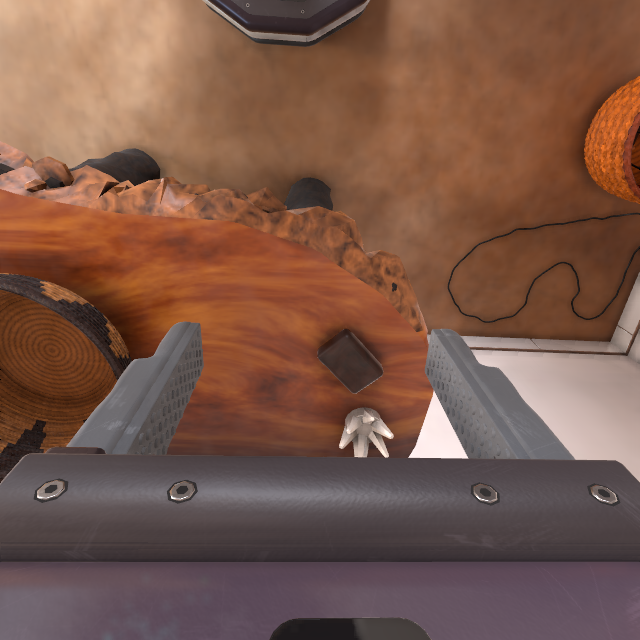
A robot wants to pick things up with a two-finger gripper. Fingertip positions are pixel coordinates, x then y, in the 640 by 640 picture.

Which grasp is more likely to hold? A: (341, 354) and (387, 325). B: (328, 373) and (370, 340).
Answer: B

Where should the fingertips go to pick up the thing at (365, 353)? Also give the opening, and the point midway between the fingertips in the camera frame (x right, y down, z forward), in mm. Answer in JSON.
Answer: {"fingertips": [[328, 373], [371, 342]], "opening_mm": 82, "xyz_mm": [44, 56, 608]}

